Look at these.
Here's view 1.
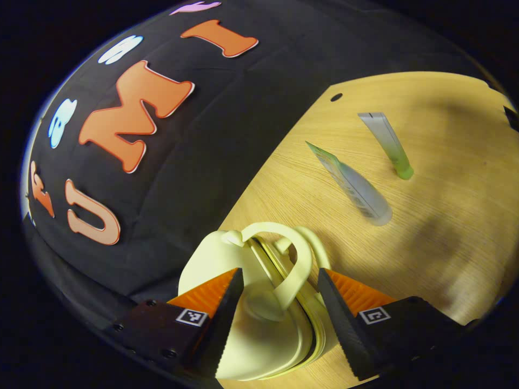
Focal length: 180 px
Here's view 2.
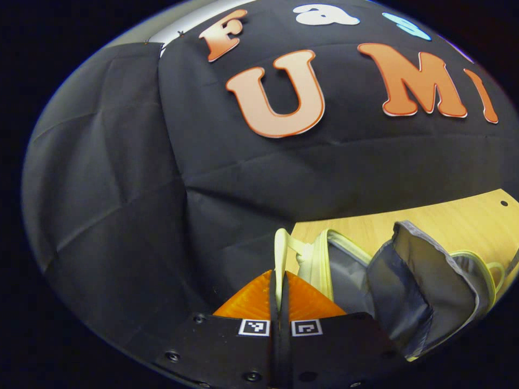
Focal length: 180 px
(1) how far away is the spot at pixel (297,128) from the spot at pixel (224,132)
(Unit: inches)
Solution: Around 9.3 inches
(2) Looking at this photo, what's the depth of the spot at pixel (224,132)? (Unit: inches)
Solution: Around 20.6 inches
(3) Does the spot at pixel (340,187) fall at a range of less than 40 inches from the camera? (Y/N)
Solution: Y
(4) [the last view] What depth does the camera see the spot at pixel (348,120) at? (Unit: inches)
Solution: Around 15.4 inches
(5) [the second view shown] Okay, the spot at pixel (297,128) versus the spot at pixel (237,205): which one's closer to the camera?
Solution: The spot at pixel (297,128)
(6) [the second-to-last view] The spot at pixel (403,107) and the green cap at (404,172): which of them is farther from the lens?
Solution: The spot at pixel (403,107)
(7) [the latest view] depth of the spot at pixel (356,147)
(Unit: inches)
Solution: Around 16.7 inches
